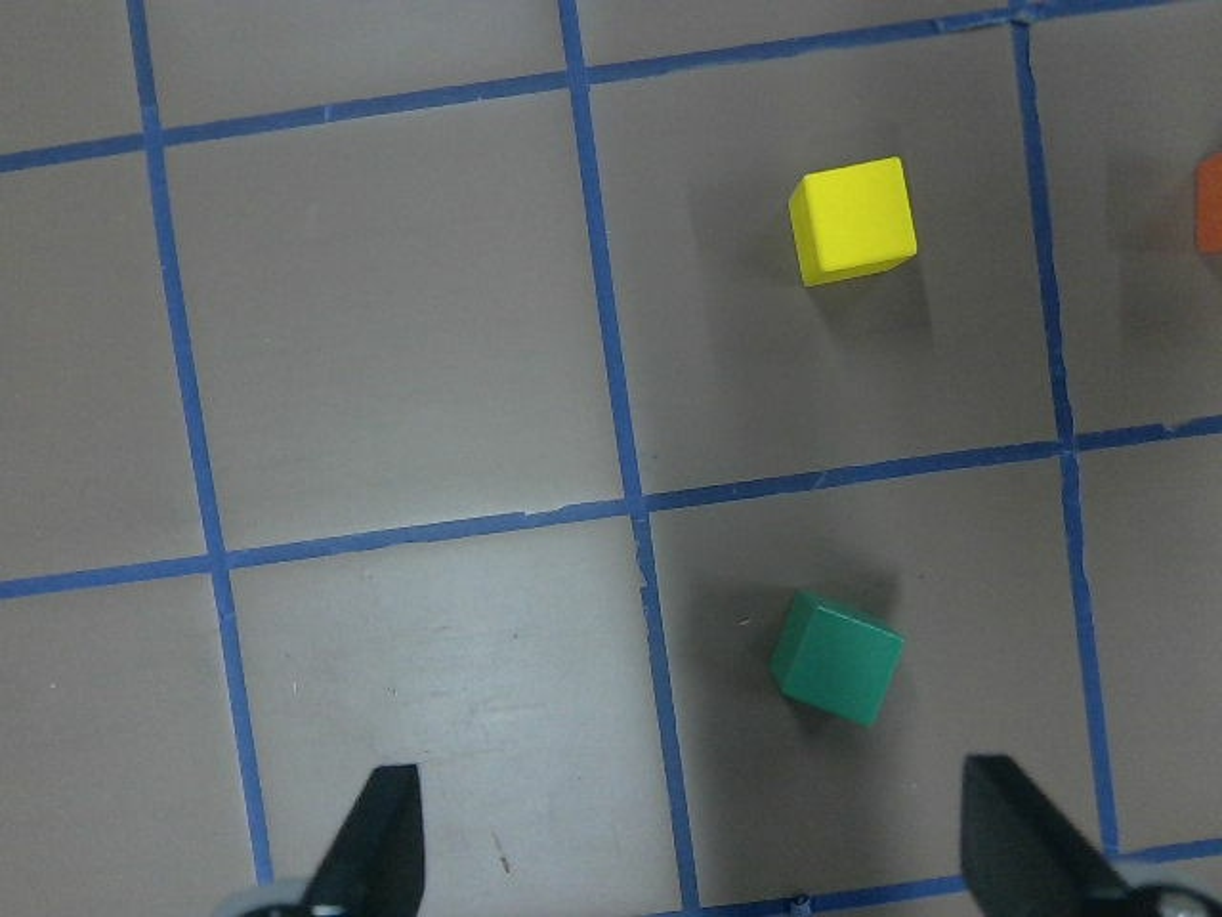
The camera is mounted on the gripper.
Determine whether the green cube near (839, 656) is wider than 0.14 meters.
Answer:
no
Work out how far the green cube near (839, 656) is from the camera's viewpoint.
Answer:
0.445 meters
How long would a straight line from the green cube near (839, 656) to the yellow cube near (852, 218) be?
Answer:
0.218 meters
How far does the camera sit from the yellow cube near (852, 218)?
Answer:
0.438 meters
